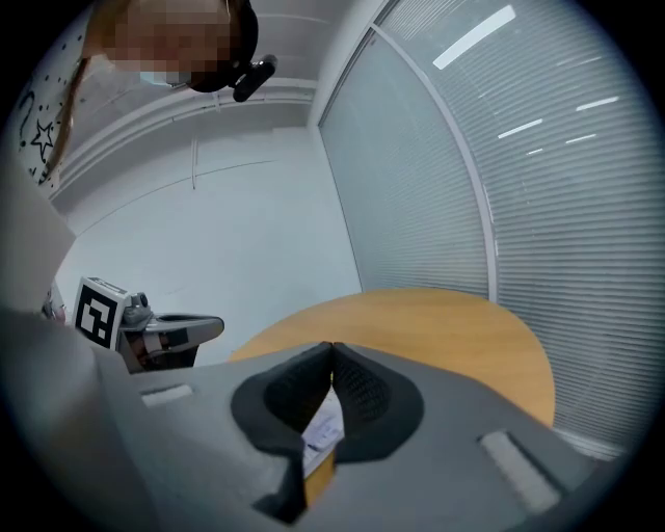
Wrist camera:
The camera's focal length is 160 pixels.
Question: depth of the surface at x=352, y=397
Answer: Judging by eye, the surface at x=352, y=397 is 7cm from the camera.

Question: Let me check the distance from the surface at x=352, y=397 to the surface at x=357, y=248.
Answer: The distance separating the surface at x=352, y=397 and the surface at x=357, y=248 is roughly 135cm.

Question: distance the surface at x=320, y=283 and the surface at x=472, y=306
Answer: The estimated distance from the surface at x=472, y=306 to the surface at x=320, y=283 is 135cm.

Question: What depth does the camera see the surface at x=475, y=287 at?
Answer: Seen from the camera, the surface at x=475, y=287 lies at a depth of 54cm.

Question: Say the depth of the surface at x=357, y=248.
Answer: The depth of the surface at x=357, y=248 is 139cm.

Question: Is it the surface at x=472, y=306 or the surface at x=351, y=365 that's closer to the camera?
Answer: When the surface at x=472, y=306 and the surface at x=351, y=365 are compared by distance to the camera, the closer is the surface at x=351, y=365.

